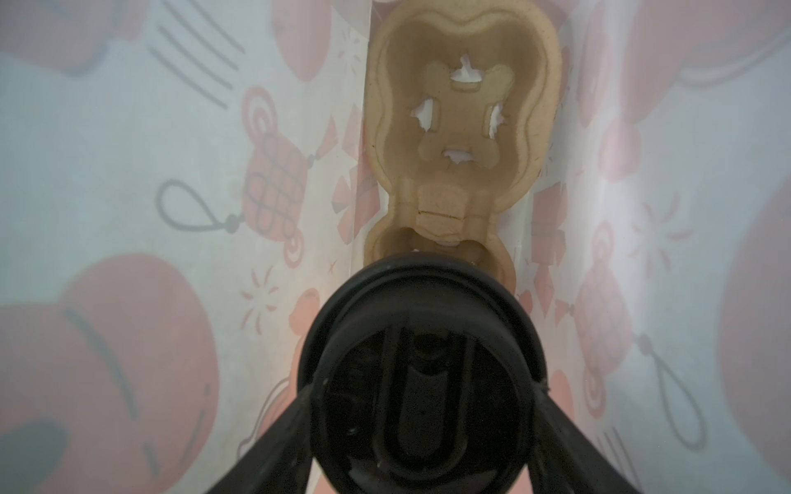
Can you confirm whether the gripper is to the right of the pulp carrier at pixel (466, 56)? Answer: No
In this wrist-camera image, is the pulp carrier at pixel (466, 56) closer to the camera than the takeout coffee at pixel (421, 295) or farther from it? Answer: Farther
If you start at the takeout coffee at pixel (421, 295) and move toward the pulp carrier at pixel (466, 56) in the picture, do you go down or up? Answer: Up
